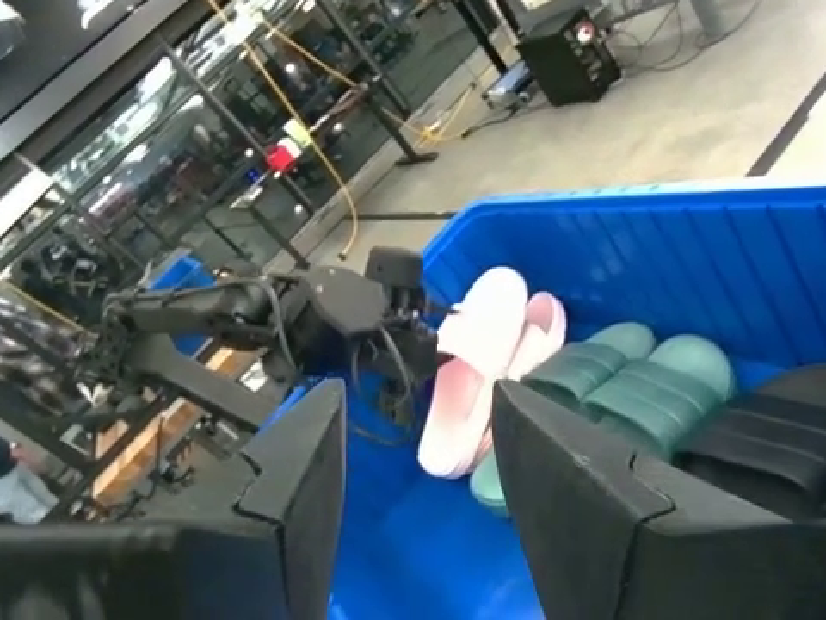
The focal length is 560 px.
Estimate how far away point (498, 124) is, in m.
4.103
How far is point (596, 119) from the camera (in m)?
3.098
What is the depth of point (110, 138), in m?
4.293
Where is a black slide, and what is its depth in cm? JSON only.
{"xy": [778, 448], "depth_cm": 38.3}
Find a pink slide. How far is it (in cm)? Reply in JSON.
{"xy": [482, 328], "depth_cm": 60.4}
